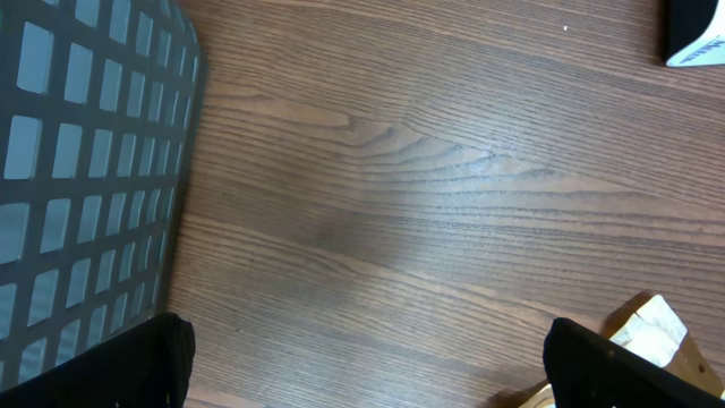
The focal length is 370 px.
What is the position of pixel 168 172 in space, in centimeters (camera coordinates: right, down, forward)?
(-15.4, -2.6, 28.8)

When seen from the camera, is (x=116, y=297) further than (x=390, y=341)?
No

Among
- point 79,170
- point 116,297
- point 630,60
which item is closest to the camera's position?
point 79,170

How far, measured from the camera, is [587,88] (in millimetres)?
318

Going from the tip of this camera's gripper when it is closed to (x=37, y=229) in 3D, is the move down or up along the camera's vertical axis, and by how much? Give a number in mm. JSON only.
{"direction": "up", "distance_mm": 23}

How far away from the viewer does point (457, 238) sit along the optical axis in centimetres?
33.2

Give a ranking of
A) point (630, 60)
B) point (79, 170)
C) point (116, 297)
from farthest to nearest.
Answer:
point (630, 60) → point (116, 297) → point (79, 170)

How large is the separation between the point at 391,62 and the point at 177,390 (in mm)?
298

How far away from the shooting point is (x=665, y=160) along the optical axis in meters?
0.32

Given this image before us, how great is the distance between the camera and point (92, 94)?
0.609ft

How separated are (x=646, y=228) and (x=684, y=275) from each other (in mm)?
56

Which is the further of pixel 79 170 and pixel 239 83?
pixel 239 83

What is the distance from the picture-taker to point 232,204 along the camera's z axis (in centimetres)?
34.0

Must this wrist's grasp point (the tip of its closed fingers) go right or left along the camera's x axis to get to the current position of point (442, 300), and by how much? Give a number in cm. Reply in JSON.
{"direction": "right", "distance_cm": 7.3}

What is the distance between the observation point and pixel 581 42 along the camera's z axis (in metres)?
0.32

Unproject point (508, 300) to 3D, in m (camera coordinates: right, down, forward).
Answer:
(0.131, 0.087, 0.334)

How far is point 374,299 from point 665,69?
1.063 ft

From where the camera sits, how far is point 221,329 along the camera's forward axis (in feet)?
1.15

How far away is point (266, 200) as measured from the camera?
338 mm

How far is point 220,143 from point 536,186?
0.29m

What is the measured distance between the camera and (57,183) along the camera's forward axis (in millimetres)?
173

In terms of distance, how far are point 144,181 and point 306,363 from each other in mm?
214

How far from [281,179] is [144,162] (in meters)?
0.12

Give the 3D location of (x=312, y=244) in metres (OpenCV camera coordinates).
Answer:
(-0.048, 0.036, 0.339)

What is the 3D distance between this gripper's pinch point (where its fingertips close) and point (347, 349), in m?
0.27

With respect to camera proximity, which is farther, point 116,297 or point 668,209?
point 668,209

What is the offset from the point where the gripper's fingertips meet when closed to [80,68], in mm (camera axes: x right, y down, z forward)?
(-135, -99, 79)
